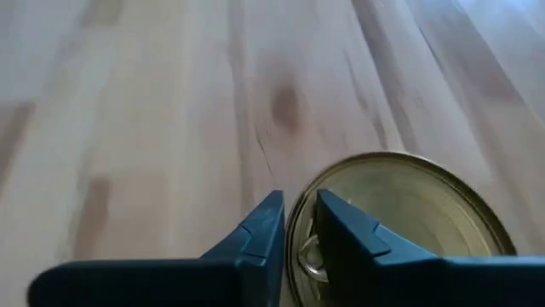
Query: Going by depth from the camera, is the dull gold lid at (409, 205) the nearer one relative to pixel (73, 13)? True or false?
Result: true
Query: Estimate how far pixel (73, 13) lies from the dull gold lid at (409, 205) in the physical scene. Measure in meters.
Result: 0.268
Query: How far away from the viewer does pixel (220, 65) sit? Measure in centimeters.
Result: 18.7
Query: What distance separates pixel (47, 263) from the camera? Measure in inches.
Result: 5.0
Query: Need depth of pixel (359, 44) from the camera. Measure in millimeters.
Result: 198
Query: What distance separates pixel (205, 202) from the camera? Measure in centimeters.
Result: 14.2
